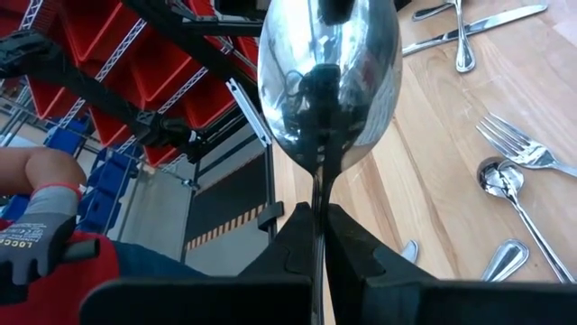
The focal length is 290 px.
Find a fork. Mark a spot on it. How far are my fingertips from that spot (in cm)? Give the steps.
Where the fingertips would meet: pixel (317, 213), depth ≈ 10.9 cm
Fork: pixel (526, 152), depth ≈ 28.0 cm
Ahead = object depth − fingertip depth = 28.0 − 10.9 = 17.1 cm
Right of the fingertips ≈ 21.9 cm
Down from the fingertips ≈ -3.0 cm
Distance = √(ahead² + right² + down²) = √(17.1² + 21.9² + (-3.0)²) = 27.9 cm
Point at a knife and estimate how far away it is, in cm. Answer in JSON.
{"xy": [514, 14], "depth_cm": 35.2}
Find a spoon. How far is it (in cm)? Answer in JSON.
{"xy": [499, 176], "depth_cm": 28.3}
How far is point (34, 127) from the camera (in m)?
3.011
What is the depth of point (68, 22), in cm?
145.0
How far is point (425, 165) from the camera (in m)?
0.347
